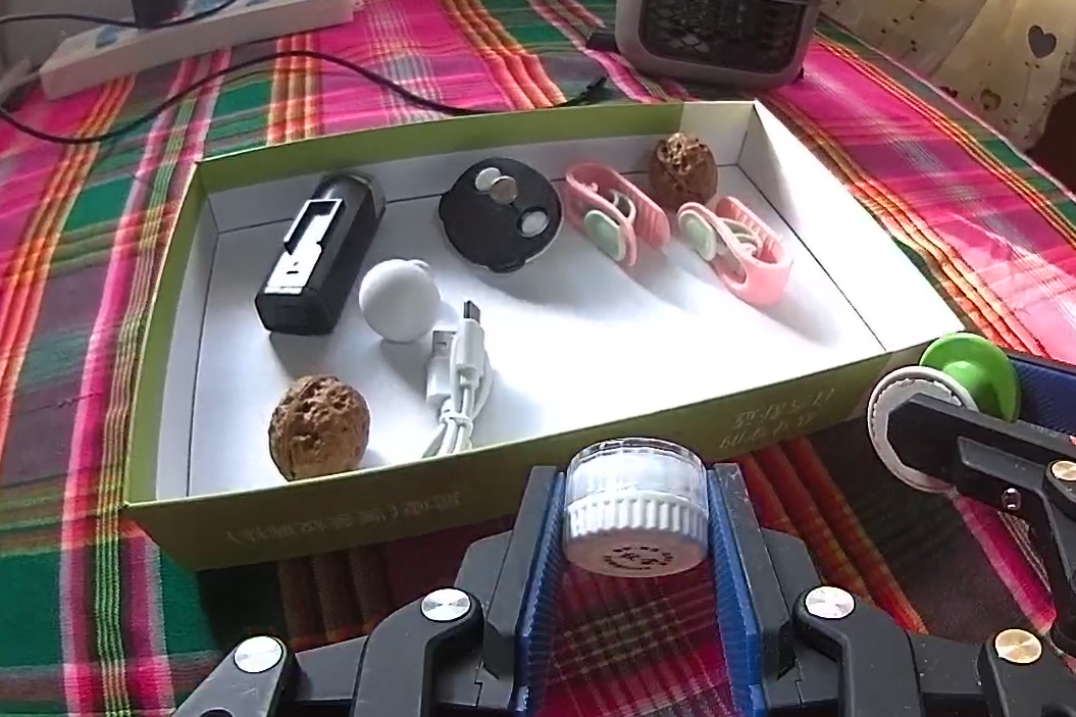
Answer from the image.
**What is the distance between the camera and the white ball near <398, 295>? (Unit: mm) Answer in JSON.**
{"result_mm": 178}

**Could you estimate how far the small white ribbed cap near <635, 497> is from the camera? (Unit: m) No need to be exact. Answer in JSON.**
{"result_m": 0.11}

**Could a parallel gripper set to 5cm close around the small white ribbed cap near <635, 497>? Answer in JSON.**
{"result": true}

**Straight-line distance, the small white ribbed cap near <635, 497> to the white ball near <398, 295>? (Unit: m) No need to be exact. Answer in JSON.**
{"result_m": 0.11}

